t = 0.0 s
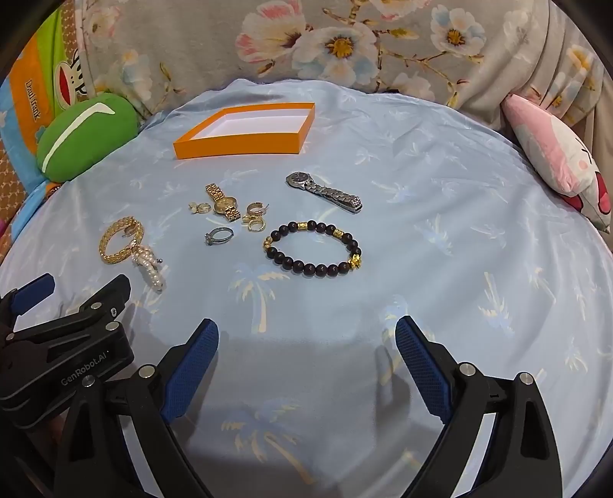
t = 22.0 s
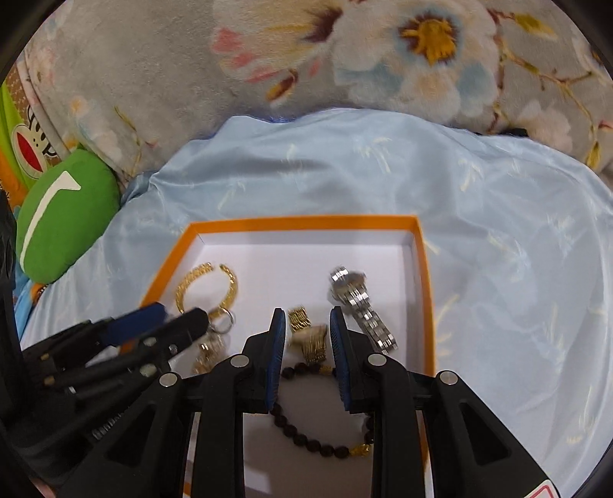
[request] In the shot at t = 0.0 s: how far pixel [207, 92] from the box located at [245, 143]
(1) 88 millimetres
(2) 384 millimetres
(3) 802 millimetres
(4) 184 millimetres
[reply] (2)
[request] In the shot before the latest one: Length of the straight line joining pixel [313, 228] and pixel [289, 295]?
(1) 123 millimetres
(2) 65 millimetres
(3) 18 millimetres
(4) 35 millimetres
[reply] (2)
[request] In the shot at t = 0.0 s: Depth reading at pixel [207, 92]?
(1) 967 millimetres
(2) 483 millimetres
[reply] (2)
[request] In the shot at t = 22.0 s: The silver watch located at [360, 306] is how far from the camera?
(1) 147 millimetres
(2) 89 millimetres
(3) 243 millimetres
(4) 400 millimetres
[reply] (1)
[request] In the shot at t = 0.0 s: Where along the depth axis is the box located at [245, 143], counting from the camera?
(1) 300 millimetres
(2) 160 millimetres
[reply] (1)
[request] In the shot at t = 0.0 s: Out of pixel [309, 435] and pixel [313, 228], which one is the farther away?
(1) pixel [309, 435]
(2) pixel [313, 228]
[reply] (2)
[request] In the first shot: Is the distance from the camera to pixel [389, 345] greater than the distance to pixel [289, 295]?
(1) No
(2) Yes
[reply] (1)
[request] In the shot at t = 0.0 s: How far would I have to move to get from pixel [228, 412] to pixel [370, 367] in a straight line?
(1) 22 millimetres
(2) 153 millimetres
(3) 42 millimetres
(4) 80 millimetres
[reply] (4)
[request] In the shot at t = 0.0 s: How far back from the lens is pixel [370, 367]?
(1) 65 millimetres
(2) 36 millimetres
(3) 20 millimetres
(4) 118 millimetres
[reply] (4)
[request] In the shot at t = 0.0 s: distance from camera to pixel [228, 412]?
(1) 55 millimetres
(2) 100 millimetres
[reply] (2)
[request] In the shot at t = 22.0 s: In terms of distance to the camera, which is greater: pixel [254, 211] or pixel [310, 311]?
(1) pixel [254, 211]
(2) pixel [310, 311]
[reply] (1)
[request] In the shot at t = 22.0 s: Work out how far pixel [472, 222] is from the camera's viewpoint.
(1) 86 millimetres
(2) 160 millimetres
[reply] (2)
